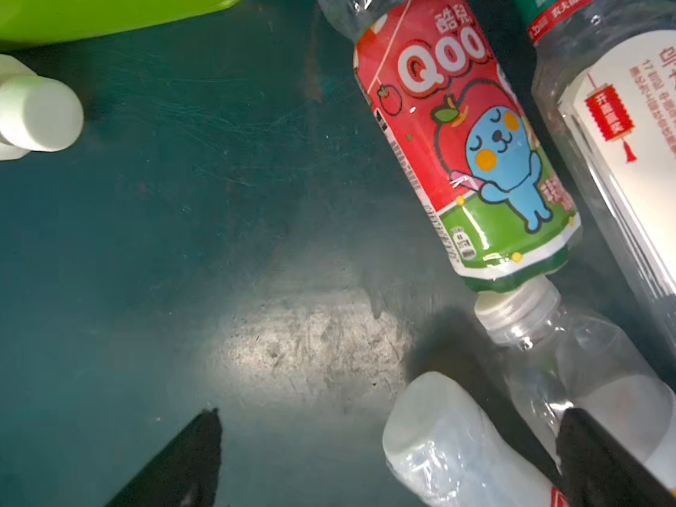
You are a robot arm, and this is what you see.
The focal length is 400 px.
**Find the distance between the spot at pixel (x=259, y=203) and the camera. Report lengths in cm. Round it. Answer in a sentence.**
The depth of the spot at pixel (x=259, y=203) is 26 centimetres.

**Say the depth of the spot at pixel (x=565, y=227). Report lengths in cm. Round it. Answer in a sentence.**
The picture puts the spot at pixel (x=565, y=227) at a depth of 16 centimetres.

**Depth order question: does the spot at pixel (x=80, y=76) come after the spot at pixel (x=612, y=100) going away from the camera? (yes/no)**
Yes.

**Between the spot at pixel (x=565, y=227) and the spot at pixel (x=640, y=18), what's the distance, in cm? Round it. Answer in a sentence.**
Measured point to point, the spot at pixel (x=565, y=227) and the spot at pixel (x=640, y=18) are 8 centimetres apart.

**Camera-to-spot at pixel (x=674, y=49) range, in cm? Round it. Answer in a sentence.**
Seen from the camera, the spot at pixel (x=674, y=49) lies at a depth of 12 centimetres.

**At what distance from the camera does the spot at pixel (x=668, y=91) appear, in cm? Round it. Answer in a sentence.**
In camera coordinates, the spot at pixel (x=668, y=91) has a depth of 13 centimetres.

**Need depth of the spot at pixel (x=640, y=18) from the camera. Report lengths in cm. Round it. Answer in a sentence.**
The distance between the camera and the spot at pixel (x=640, y=18) comes out to 13 centimetres.

